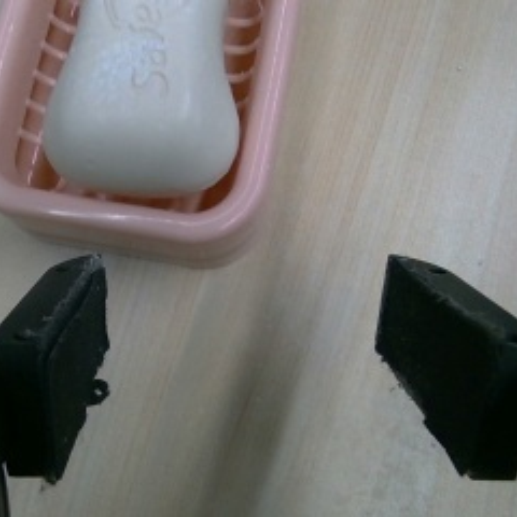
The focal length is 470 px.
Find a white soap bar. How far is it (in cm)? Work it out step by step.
Location: (141, 121)
Edges: (50, 98), (231, 98)
Size in pixels = 231 − 50 = 181 px
Actual size ≈ 4.5 cm
Distance from the camera = focal length × actual size ÷ size in pixels = 470 × 4.5 ÷ 181 = 11.7 cm
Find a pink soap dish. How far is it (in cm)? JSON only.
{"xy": [190, 231], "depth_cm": 11.9}
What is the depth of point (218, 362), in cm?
14.4
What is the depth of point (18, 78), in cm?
13.7
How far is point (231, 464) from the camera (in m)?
0.14
